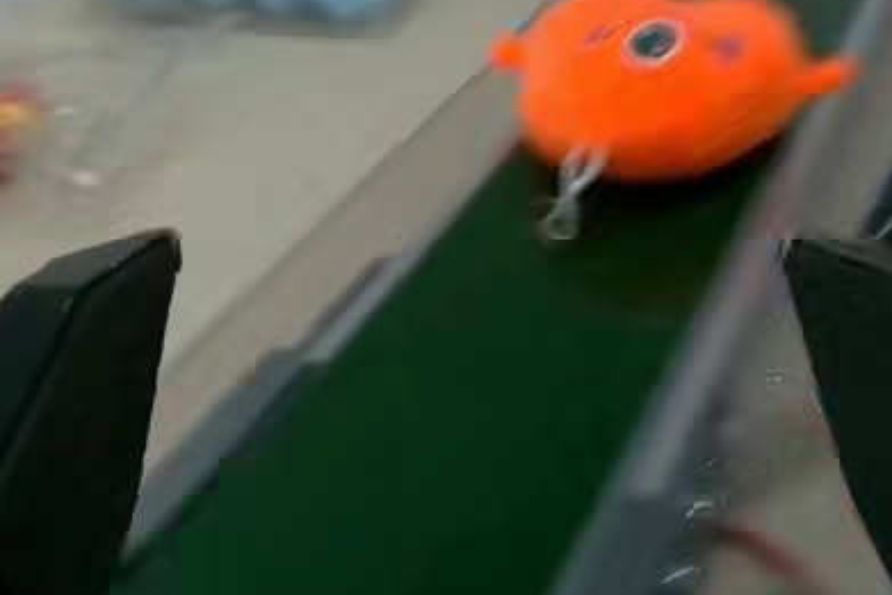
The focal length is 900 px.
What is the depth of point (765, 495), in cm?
25.5
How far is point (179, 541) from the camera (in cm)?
19.4
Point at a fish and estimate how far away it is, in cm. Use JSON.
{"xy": [658, 83], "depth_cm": 24.6}
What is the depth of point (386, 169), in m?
0.428
